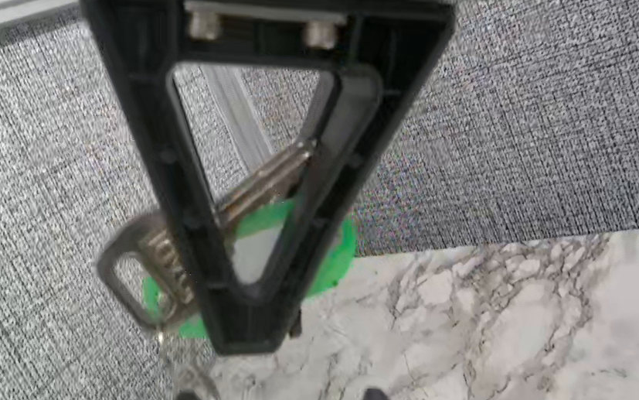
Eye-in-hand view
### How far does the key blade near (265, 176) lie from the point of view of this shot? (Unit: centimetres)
Around 11.6 cm.

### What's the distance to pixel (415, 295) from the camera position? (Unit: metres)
Approximately 0.614 m.

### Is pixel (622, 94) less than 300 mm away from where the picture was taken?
No

